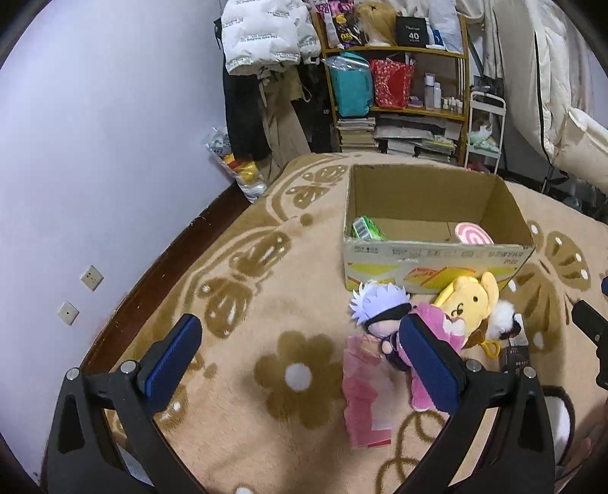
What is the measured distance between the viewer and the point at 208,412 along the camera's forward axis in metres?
0.22

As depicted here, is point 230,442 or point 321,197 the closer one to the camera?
point 230,442

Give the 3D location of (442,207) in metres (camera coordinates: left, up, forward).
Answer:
(-0.232, 0.067, 0.331)

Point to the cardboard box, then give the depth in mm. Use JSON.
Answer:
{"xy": [437, 257], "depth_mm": 221}

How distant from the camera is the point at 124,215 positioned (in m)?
0.82

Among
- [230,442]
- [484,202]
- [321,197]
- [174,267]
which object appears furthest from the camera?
[174,267]

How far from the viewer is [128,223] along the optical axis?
85.0 centimetres

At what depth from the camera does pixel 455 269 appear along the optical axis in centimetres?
23.0

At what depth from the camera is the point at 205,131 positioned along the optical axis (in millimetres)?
1062

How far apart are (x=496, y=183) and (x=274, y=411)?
1.439 feet

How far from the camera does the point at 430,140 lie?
0.98 m

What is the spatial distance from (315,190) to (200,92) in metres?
0.98

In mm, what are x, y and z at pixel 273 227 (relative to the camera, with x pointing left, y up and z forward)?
(53, 40, 449)

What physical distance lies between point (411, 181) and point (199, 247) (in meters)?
1.17

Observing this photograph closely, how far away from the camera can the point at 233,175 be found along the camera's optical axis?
121.6 cm

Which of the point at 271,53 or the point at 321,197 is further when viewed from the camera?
the point at 271,53

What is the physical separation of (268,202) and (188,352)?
1.531 ft

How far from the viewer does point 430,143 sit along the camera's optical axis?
0.98 m
